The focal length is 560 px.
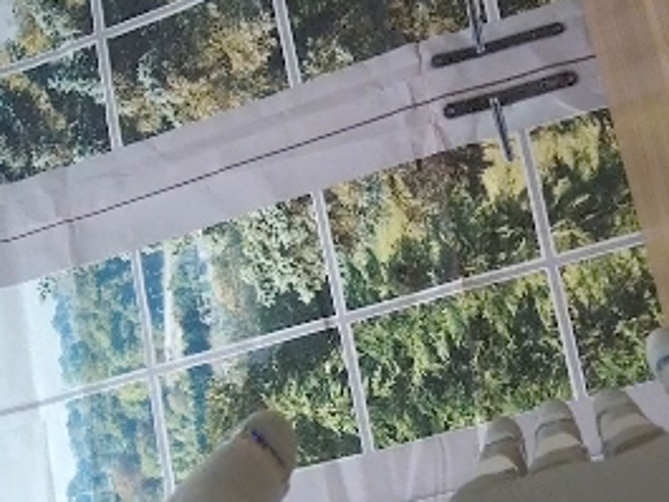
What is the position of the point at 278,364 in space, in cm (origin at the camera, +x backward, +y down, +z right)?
(-54.9, 10.1, -4.9)

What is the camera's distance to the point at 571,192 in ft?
1.596

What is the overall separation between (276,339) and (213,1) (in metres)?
0.327

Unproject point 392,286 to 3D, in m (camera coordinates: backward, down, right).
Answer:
(-0.525, 0.031, 0.057)

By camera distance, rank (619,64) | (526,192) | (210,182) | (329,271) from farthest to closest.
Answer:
(210,182) > (329,271) > (526,192) > (619,64)

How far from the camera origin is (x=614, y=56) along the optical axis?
43.6cm

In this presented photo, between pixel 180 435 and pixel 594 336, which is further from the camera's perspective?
pixel 180 435

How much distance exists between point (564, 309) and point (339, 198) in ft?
0.762

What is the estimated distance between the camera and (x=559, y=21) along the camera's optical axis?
1.697 feet

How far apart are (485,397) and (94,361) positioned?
15.40 inches

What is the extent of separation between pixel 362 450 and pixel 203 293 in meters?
0.212

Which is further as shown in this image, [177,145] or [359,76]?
[177,145]

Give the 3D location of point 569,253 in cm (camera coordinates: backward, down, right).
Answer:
(-47.9, 0.1, 21.2)

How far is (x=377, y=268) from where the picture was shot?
533mm

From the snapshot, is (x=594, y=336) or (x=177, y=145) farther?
(x=177, y=145)

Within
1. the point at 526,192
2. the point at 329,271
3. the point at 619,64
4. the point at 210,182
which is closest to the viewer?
the point at 619,64

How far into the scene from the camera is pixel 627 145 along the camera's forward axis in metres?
0.447

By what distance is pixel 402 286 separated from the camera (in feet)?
1.713

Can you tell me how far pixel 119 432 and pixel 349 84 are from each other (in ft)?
1.261

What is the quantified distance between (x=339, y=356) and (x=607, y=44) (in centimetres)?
34.3

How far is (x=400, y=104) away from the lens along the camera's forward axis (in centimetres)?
54.9

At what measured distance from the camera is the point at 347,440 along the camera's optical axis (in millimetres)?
515

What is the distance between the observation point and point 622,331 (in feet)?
1.491
